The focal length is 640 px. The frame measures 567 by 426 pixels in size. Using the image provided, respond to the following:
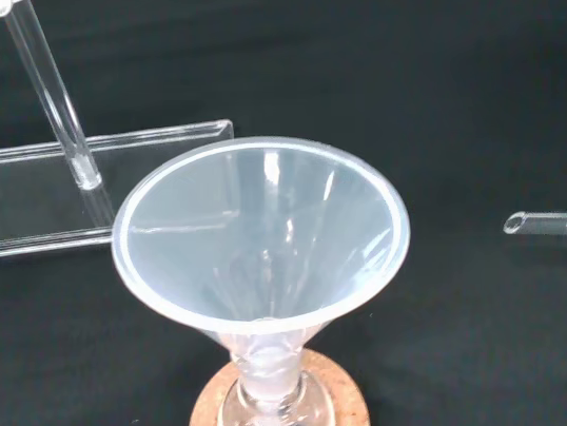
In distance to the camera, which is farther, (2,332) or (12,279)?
(12,279)

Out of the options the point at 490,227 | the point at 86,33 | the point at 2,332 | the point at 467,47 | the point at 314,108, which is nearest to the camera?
the point at 2,332

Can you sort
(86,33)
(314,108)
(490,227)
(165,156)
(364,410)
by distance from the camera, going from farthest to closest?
(86,33), (314,108), (165,156), (490,227), (364,410)

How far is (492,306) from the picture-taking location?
1.147 ft

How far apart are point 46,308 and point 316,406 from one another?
0.18 metres

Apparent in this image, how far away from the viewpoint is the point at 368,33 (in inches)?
21.37

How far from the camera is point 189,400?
325mm

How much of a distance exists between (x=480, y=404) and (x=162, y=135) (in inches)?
11.00

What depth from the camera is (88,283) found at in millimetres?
382

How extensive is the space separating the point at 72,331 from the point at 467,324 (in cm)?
21.5

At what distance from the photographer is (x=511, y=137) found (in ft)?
1.44

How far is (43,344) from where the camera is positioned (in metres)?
0.35

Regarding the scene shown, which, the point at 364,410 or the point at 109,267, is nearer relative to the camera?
the point at 364,410

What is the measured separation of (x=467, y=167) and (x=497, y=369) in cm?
14.6

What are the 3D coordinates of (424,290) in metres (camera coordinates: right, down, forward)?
(0.078, 0.043, 0.360)

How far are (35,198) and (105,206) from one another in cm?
5.2

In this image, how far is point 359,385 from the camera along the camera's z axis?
1.063ft

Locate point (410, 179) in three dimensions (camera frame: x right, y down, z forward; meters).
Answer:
(0.082, -0.022, 0.419)

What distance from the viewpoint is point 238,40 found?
553mm

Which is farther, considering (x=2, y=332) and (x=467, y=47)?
(x=467, y=47)

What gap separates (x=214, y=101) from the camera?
49.6 cm

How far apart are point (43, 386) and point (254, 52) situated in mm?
319

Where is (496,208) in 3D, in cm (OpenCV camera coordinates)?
(12.9, -0.3, 39.7)
